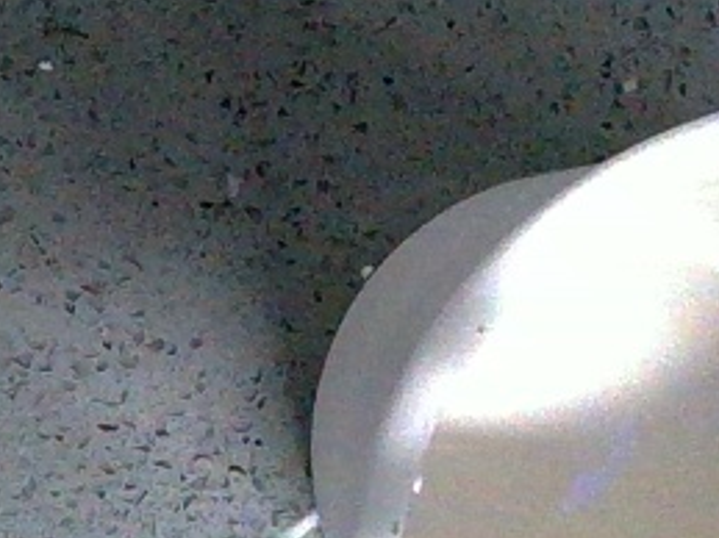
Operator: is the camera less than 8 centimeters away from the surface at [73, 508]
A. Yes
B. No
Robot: B.
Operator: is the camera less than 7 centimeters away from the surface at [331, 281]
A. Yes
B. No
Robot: B.
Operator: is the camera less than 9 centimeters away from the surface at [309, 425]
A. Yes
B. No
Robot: B.
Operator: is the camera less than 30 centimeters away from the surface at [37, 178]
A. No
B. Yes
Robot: B.
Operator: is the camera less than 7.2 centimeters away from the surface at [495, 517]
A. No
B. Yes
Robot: A.
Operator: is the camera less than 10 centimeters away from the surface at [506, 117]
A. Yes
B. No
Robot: B.
